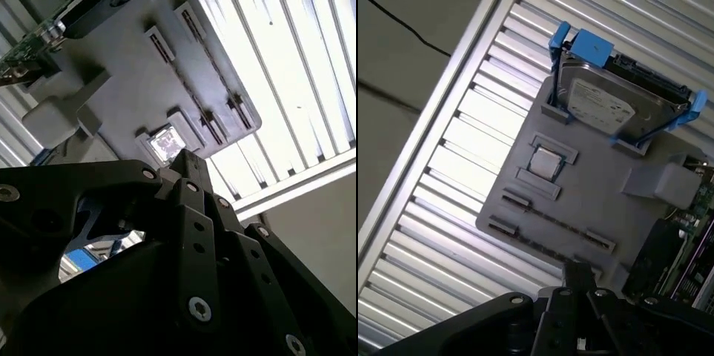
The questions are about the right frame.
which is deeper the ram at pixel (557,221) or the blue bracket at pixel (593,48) ram
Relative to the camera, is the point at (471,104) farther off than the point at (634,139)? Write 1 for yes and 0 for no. 1
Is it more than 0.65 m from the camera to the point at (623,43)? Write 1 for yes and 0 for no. 0
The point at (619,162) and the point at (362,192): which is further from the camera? point at (362,192)
